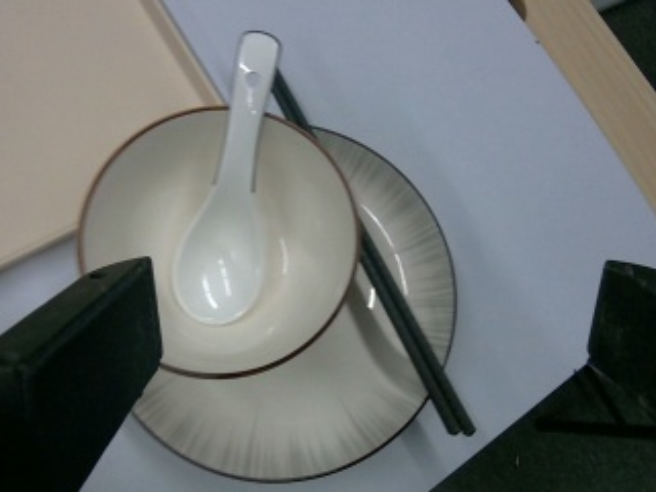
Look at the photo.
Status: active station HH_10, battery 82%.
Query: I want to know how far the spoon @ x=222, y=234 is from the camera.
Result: Relative to the camera, the spoon @ x=222, y=234 sits at a depth of 21.8 cm.
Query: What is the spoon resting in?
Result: In the bowl
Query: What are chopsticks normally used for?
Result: They are used for picking up food and eating it.
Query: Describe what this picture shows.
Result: A bowl holding a white spoon sits on a plate with a pair of dark chopsticks, on a pale surface between two black gripper fingers.
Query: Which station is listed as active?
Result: The active station is HH_10.
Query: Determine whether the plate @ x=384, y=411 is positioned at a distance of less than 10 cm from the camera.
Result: no
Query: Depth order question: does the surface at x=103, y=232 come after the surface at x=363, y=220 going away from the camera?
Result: no
